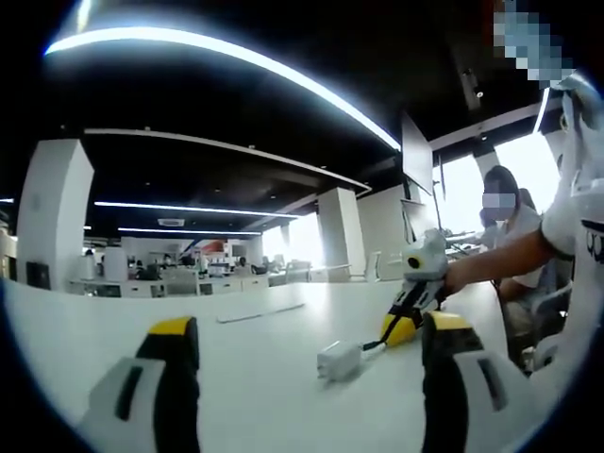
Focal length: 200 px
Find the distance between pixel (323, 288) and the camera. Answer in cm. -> I'd say 99.4 centimetres.
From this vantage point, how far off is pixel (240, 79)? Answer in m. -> Maybe 1.838 metres.
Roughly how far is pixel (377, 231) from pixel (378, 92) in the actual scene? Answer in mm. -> Close to 3913 millimetres.
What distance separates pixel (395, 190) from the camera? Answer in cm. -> 504.1 centimetres, roughly.
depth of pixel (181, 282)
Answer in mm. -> About 1845 millimetres from the camera.
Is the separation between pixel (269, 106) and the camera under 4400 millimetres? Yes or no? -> yes
